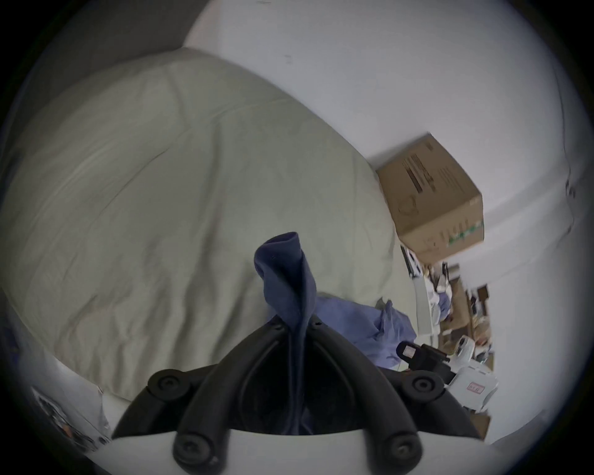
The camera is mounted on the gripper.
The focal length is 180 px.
Is it the case that the point at x=278, y=86 lies farther from the camera than the point at x=212, y=258?
yes
What's the depth of the point at x=404, y=140 in this frame? No need to be exact. Reply in plain English.
The z-distance from the camera to the point at x=404, y=140 is 0.90 m.
Give me the depth of the point at x=186, y=224. No need to be exact. Reply in plain English.
Relative to the camera, the point at x=186, y=224 sits at a depth of 0.22 m.
Which object has the greater depth, the point at x=199, y=246 or the point at x=264, y=354? Reply in plain English.
Of the point at x=199, y=246 and the point at x=264, y=354, the one with the larger depth is the point at x=199, y=246.
Range to the point at x=154, y=307? No need to be exact. Reply in plain English.
The point at x=154, y=307 has a depth from the camera of 0.16 m.
